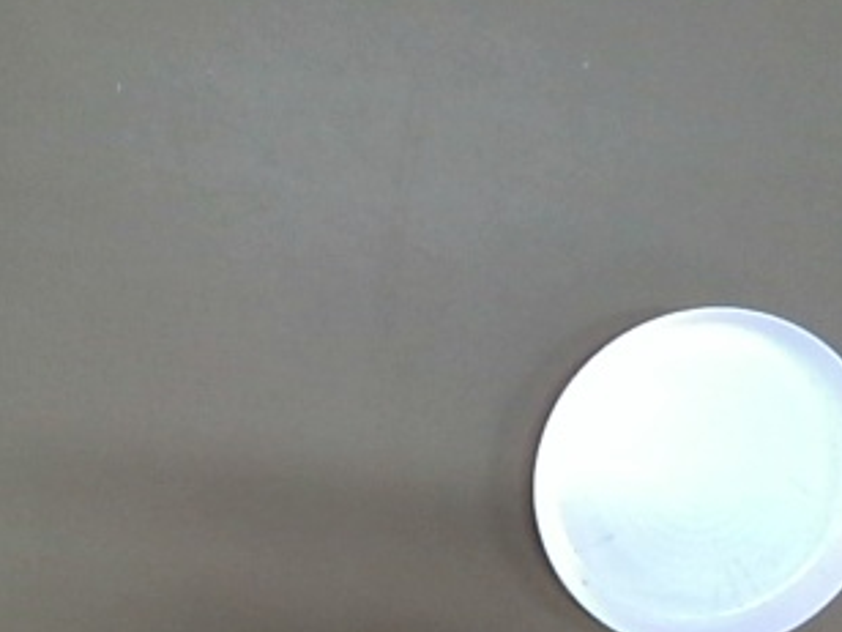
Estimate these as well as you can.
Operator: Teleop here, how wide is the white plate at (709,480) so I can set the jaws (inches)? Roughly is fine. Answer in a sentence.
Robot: The white plate at (709,480) is roughly 7 inches across.
